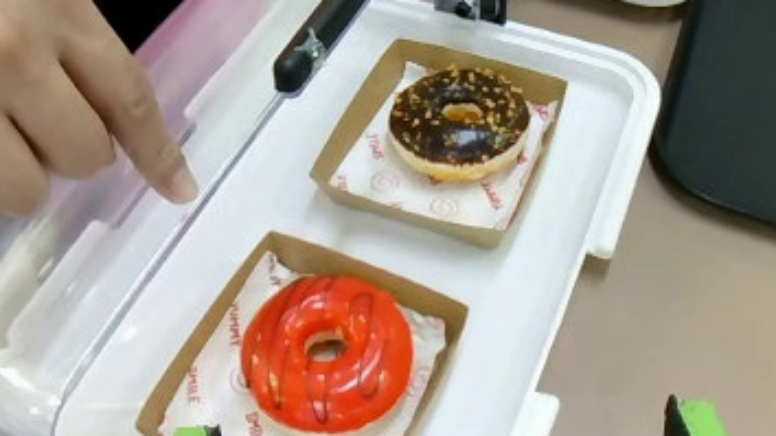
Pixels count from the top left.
Seen from the camera, the cardboard box at (542, 88) lies at a depth of 55.6 cm.
The cardboard box at (542, 88) and the donut at (318, 388) are 27.8 cm apart.
The distance between the lens and the donut at (318, 388) is 39.8 cm.
